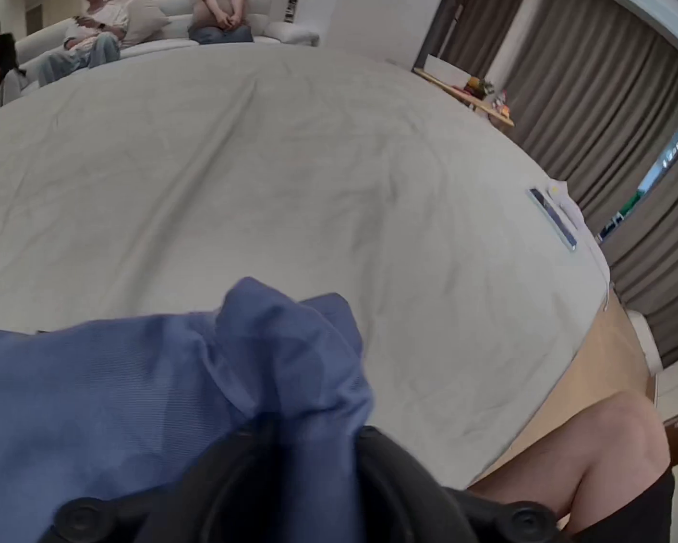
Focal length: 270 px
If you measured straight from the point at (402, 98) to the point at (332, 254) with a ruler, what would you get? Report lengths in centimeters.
Best guess: 50.3 cm.
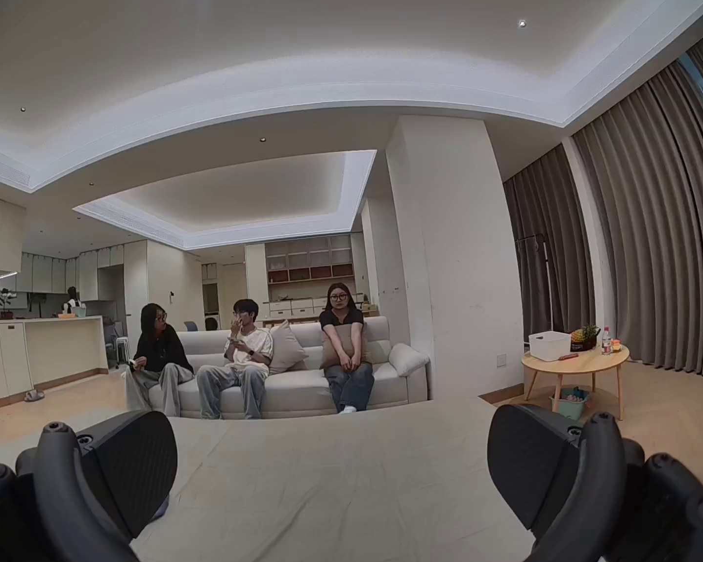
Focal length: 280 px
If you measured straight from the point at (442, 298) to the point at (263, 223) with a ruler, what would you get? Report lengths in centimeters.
Best guess: 466.8 cm.
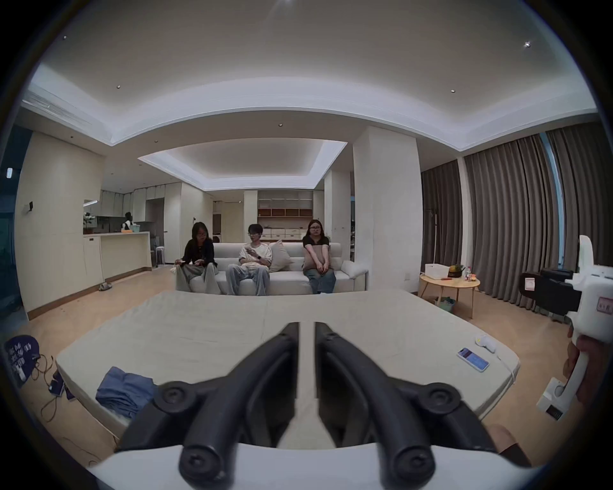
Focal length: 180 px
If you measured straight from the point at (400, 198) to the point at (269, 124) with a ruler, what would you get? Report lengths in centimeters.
Best guess: 197.2 cm.
